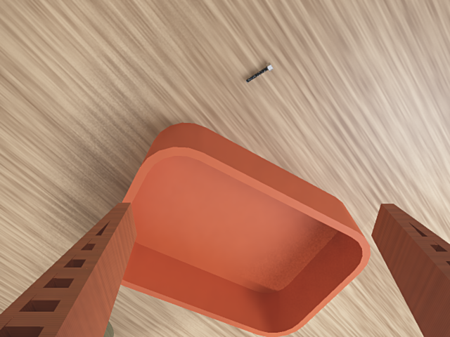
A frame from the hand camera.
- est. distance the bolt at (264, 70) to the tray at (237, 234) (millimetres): 141
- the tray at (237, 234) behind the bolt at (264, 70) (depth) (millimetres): 65
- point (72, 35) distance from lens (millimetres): 194
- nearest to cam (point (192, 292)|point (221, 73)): point (221, 73)
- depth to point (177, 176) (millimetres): 239
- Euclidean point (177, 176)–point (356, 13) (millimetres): 167
